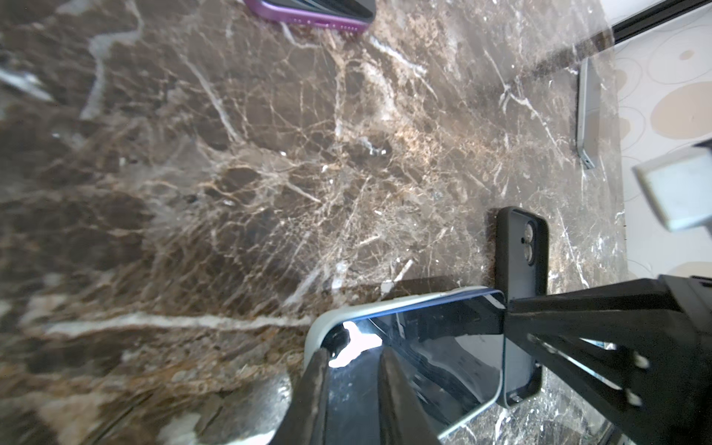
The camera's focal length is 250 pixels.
The camera's distance to the spot at (302,418) comes out to 6 cm.
Of the two, the spot at (410,184) and the spot at (99,294), the one nearest the camera is the spot at (99,294).
Between the spot at (132,287) and the spot at (589,146), the one that lies farther from the camera is the spot at (589,146).
Along the camera's viewing axis, the spot at (610,72) is 51 cm out.
From the viewpoint of this photo, the spot at (273,106) is 11 cm away.
